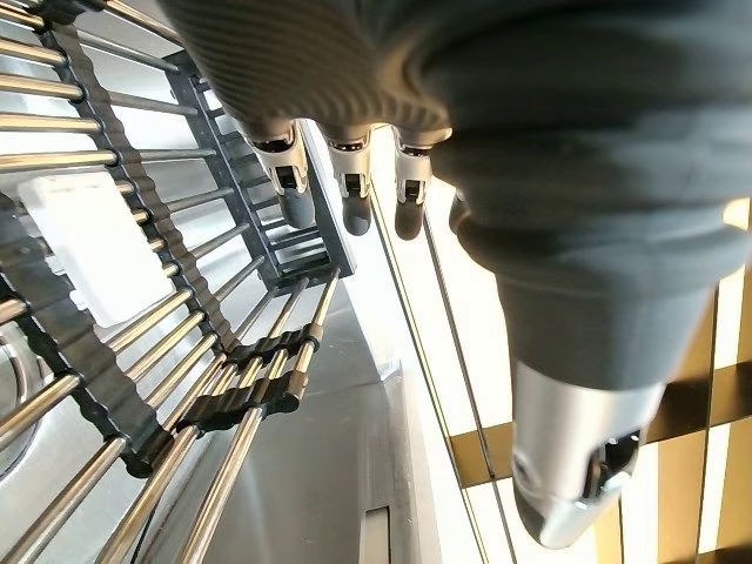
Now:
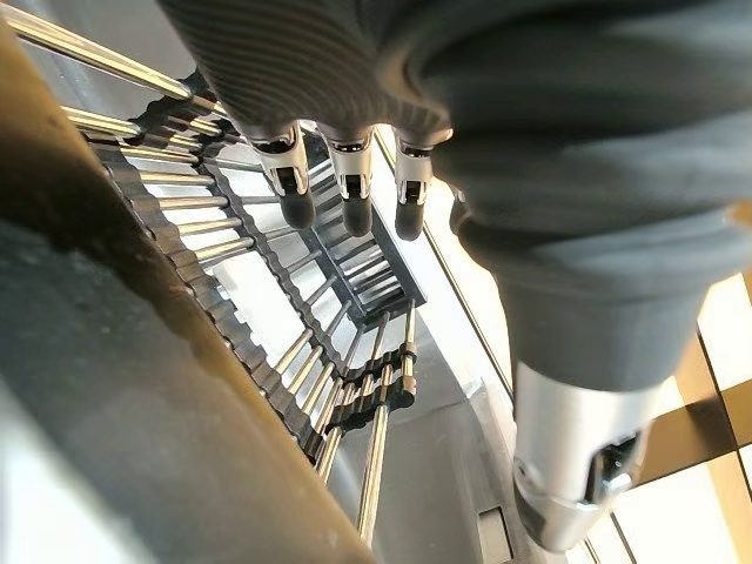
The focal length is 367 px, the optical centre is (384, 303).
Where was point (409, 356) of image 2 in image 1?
[310, 343]
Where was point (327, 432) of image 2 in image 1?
[178, 431]
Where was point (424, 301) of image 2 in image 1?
[351, 272]
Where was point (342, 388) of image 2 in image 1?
[222, 368]
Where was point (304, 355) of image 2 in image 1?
[171, 323]
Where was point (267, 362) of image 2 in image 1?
[94, 334]
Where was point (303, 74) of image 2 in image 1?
on the gripper
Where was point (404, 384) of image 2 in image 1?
[290, 384]
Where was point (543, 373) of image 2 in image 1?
on the gripper
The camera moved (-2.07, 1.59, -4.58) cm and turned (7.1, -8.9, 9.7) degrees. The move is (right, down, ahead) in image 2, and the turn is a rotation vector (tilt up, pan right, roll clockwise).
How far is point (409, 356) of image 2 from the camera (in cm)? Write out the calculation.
Same point in image 1: (310, 343)
Lens distortion: small
Without the rotation = (310, 343) rotated by (-7.1, 8.9, -9.7) degrees = (378, 396)
Parallax in y = 396 - 356 = 40 px
Pixels from centre = 396 - 303 = 93 px
Depth = (focal length * move down - pixels from centre * move ahead) / parallax = (367 * 1.59 - 93 * (-4.58)) / 40 = (583.53 - (-425.94)) / 40 = 1009.47 / 40 = 25.2 cm
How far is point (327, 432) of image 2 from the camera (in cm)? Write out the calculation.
Same point in image 1: (178, 431)
Lens distortion: small
Without the rotation = (178, 431) rotated by (-7.1, 8.9, -9.7) degrees = (265, 502)
Parallax in y = 502 - 432 = 70 px
Pixels from centre = 502 - 303 = 199 px
Depth = (focal length * move down - pixels from centre * move ahead) / parallax = (367 * 1.59 - 199 * (-4.58)) / 70 = (583.53 - (-911.42)) / 70 = 1494.95 / 70 = 21.4 cm
